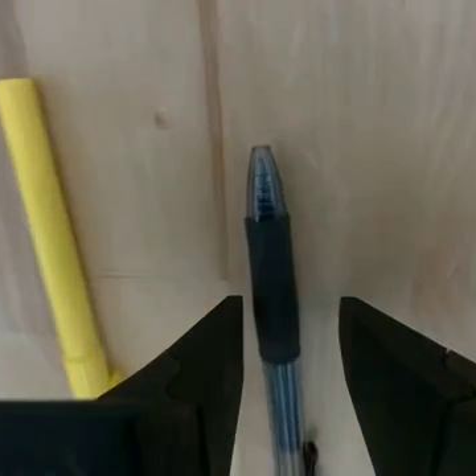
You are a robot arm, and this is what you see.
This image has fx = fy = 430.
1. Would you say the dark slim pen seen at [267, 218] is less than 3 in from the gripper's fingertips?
yes
